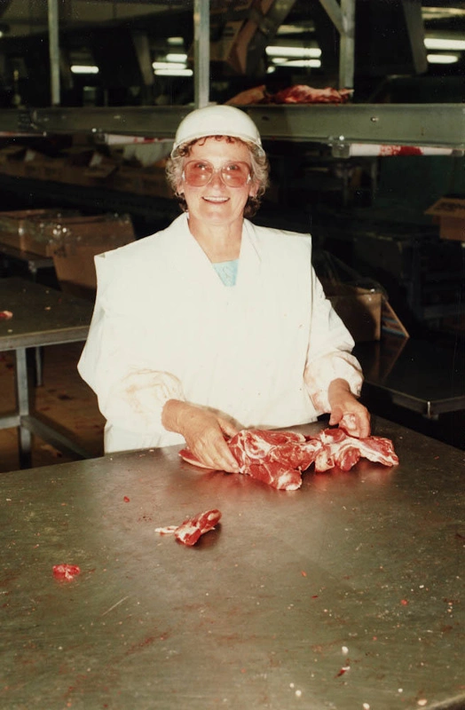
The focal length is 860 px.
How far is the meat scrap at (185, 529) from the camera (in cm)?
162.6
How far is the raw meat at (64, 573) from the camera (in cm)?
147.3
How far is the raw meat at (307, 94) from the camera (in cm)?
308.1
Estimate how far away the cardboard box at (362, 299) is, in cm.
369.5
